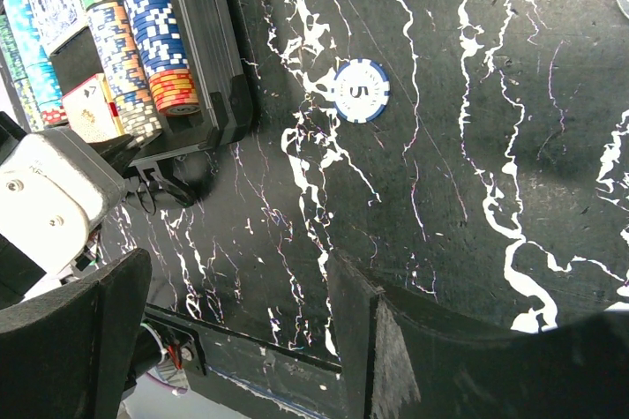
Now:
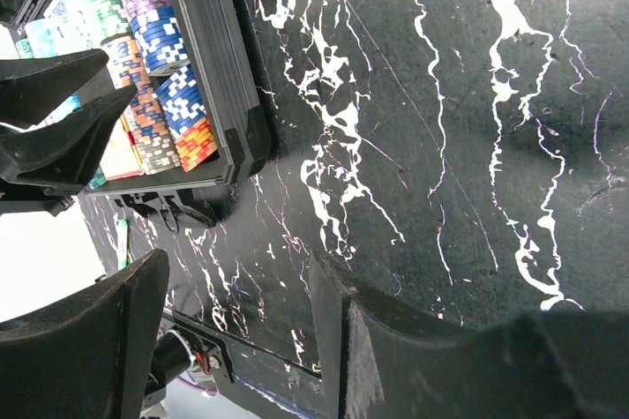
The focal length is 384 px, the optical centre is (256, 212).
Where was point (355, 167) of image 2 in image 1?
[335, 131]
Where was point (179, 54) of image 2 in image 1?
[168, 18]
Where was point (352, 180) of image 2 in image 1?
[331, 144]
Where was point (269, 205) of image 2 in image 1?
[249, 178]
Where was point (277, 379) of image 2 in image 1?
[252, 365]
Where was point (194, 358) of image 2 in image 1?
[165, 352]
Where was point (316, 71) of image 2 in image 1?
[298, 40]
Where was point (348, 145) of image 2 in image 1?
[327, 110]
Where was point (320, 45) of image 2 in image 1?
[303, 13]
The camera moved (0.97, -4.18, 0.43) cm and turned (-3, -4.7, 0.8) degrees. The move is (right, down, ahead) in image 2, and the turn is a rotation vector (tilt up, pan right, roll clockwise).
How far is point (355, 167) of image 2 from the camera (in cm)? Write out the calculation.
In image 1: (335, 131)
Lens distortion: small
With the camera's turn undone = (335, 131) rotated by (3, 4.7, -0.8) degrees = (368, 106)
Parallax in y = 106 − 167 = -61 px
Pixels from centre = 106 − 212 = -106 px
Depth = (focal length × move down − pixels from centre × move ahead) / parallax = (384 × (-4.18) − (-106) × 0.43) / (-61) = (-1605.12 − (-45.58)) / (-61) = -1559.54 / (-61) = 25.6 cm
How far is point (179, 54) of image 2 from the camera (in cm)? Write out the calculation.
In image 1: (168, 18)
Lens distortion: small
With the camera's turn undone = (168, 18) rotated by (3, 4.7, -0.8) degrees = (196, -4)
Parallax in y = -4 − 54 = -58 px
Pixels from centre = -4 − 212 = -216 px
Depth = (focal length × move down − pixels from centre × move ahead) / parallax = (384 × (-4.18) − (-216) × 0.43) / (-58) = (-1605.12 − (-92.88)) / (-58) = -1512.24 / (-58) = 26.1 cm
